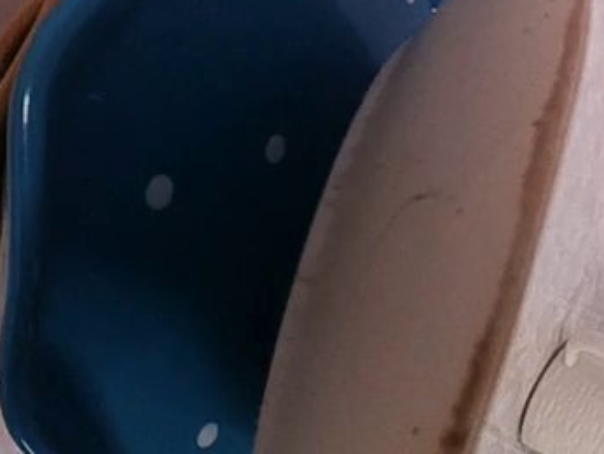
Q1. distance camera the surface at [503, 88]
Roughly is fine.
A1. 6 centimetres.

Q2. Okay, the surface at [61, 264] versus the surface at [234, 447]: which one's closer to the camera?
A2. The surface at [61, 264].

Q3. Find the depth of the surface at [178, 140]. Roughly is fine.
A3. 12 centimetres.

